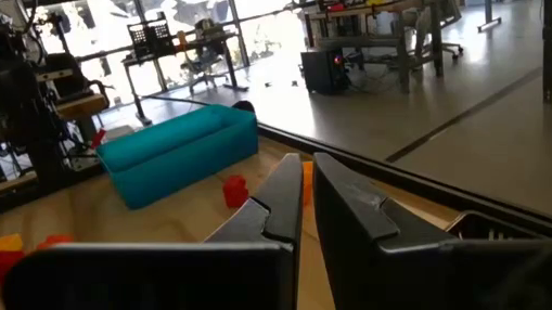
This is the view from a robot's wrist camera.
Relative to the end effector, the black basket at (473, 227) falls on the right.
Moving straight along its axis, the tool tip reaches the level of the black basket at (473, 227) after 182 mm.
In the eye-in-hand camera, the up/down gap between the gripper's aim and the black basket at (473, 227) is 166 mm down.
